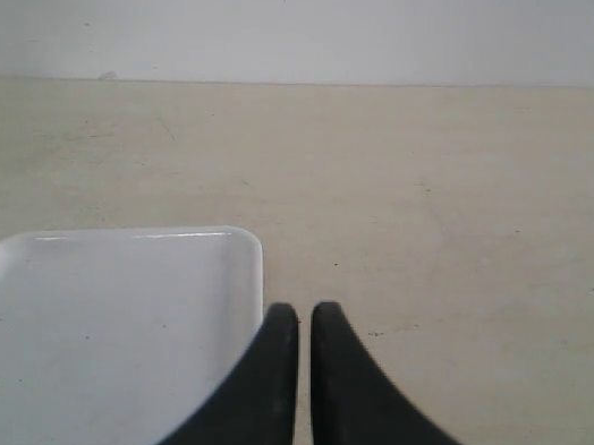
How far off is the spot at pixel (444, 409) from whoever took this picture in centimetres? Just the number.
31.4
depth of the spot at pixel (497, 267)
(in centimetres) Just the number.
40.8
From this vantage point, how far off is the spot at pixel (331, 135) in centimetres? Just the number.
57.0
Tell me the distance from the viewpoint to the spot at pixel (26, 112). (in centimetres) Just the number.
60.0
